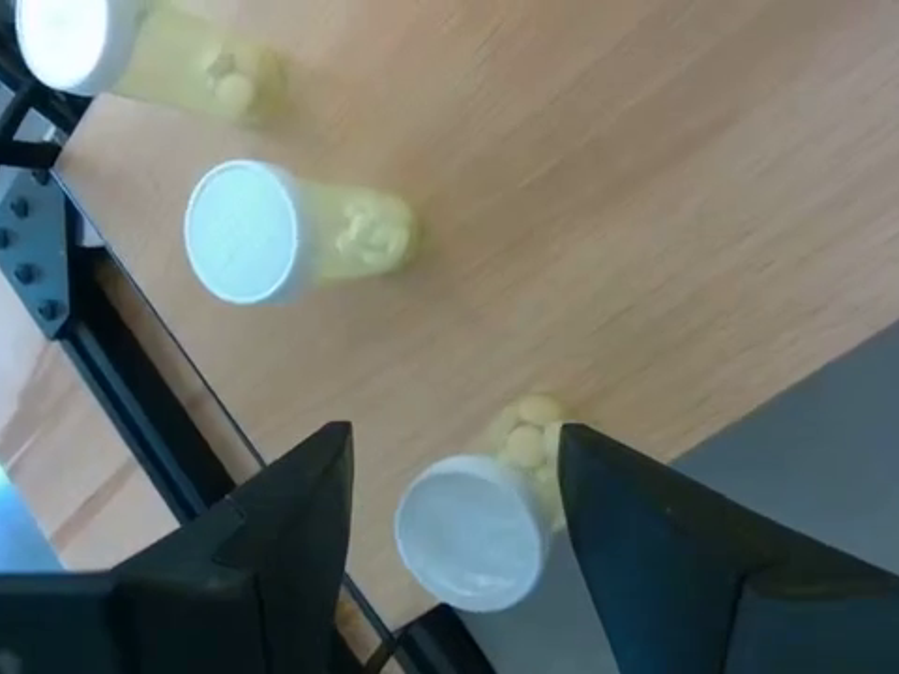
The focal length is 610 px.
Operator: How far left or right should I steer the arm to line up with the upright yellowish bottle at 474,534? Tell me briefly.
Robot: Just about 0.2cm right.
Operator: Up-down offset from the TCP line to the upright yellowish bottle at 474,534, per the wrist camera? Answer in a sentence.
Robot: Jog 1.0cm down.
